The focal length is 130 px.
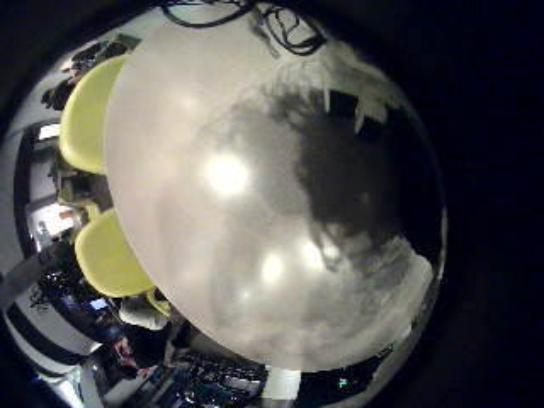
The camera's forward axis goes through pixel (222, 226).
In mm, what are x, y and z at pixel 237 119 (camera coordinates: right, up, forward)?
(10, 64, 62)

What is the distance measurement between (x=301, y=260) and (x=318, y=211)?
3.5 cm

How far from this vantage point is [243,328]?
12.1 cm

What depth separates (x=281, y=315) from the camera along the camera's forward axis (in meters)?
0.095

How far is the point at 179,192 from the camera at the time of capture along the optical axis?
0.095 meters

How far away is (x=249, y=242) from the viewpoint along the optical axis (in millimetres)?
86

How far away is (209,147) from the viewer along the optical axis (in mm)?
75

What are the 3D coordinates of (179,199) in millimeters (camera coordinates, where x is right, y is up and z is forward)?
(-33, 21, 97)

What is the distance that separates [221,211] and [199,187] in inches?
0.91

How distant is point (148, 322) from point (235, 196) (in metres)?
1.353

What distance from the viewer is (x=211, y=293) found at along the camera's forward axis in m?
0.118

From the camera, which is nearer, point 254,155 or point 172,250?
point 254,155

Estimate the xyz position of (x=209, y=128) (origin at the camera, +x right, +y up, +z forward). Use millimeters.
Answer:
(-7, 64, 70)

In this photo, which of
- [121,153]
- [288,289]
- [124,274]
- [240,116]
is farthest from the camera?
[124,274]

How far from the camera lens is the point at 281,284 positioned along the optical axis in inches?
3.38

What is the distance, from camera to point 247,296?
10.2 centimetres

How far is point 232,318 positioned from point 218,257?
82mm

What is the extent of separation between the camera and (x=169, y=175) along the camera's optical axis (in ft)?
0.307

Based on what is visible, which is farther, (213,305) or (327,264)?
(213,305)

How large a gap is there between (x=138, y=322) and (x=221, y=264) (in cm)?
130.7

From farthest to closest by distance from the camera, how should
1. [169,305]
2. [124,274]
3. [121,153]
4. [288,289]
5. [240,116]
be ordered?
[169,305] > [124,274] > [121,153] > [288,289] > [240,116]

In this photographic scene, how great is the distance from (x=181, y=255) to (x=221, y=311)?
7.7 cm

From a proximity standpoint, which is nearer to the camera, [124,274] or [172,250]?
[172,250]
